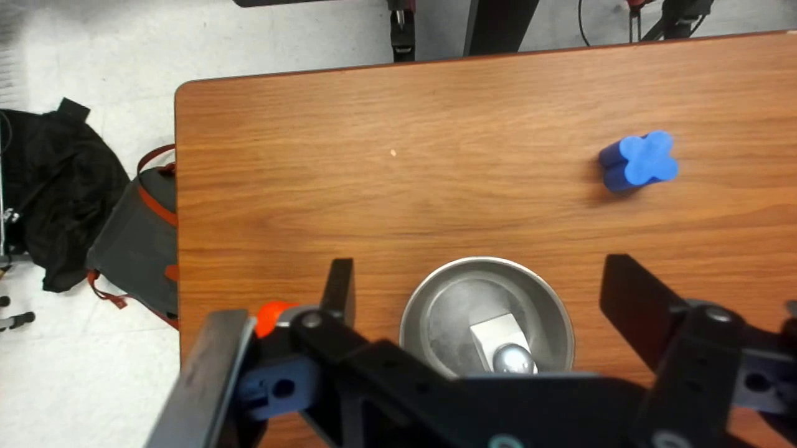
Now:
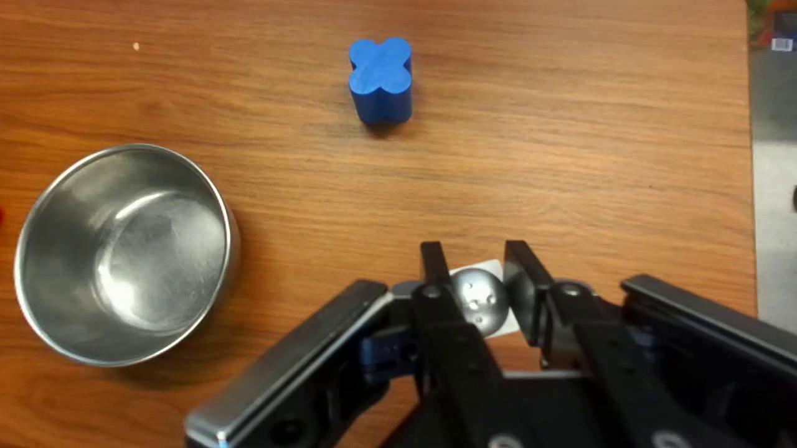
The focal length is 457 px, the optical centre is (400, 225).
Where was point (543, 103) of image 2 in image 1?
[766, 151]
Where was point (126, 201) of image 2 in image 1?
[436, 293]
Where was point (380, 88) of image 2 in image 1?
[653, 177]
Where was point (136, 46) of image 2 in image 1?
[392, 152]
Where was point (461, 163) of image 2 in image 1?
[703, 214]
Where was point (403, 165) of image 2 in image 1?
[653, 223]
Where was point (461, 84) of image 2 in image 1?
[690, 145]
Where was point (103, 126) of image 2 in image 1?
[384, 227]
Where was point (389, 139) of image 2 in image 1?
[636, 202]
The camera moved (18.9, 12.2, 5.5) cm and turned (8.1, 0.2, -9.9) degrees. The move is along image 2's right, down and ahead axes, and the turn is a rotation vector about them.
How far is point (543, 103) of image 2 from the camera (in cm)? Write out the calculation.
Same point in image 1: (766, 151)
Lens distortion: small
Corrected for the turn = (766, 151) rotated by (-8.1, -0.2, 9.9) degrees = (764, 279)
Disparity in x = 764 - 543 = 221 px
Pixels from centre = 764 - 400 = 364 px
Depth = (focal length · move right - pixels from centre · move ahead) / disparity = (457 · 18.9 - 364 · 5.5) / 221 = (8637.3 - 2002) / 221 = 6635.3 / 221 = 30.0 cm
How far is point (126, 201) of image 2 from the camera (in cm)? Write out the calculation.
Same point in image 1: (436, 293)
Lens distortion: small
Corrected for the turn = (436, 293) rotated by (-8.1, -0.2, 9.9) degrees = (417, 366)
Disparity in x = 417 - 126 = 291 px
Pixels from centre = 417 - 400 = 17 px
Depth = (focal length · move right - pixels from centre · move ahead) / disparity = (457 · 18.9 - 17 · 5.5) / 291 = (8637.3 - 93.5) / 291 = 8543.8 / 291 = 29.4 cm
